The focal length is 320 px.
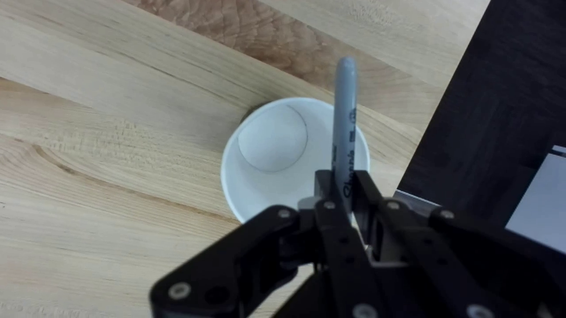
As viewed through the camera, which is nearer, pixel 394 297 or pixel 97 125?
pixel 394 297

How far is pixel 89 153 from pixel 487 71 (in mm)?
1444

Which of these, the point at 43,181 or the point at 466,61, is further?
the point at 466,61

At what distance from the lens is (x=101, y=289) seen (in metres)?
0.30

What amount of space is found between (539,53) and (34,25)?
5.407 ft

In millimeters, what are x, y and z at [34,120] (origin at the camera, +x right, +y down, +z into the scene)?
(-194, -30, 251)

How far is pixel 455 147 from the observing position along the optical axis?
1.35 metres

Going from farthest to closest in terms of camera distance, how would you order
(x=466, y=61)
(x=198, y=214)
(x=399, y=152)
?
(x=466, y=61) > (x=399, y=152) > (x=198, y=214)

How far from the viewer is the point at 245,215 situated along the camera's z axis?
0.20 m

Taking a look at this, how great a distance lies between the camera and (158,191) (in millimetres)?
285

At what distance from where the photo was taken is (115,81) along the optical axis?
254 mm

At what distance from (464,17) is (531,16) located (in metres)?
1.31

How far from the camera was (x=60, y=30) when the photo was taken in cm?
23.8

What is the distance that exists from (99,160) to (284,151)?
6.09 inches

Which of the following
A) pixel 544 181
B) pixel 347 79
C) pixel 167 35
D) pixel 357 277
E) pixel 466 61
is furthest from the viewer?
pixel 544 181

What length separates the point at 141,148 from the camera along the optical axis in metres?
0.27

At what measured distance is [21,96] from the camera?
0.803 feet

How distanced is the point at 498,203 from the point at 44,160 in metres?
1.69

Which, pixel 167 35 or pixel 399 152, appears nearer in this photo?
pixel 167 35

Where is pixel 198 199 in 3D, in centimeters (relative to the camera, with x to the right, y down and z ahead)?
(-7.8, 3.6, 29.4)

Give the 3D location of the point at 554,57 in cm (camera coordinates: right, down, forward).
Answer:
(109.9, -42.1, 132.6)

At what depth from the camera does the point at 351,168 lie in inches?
6.22

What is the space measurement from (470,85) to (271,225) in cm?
142.8
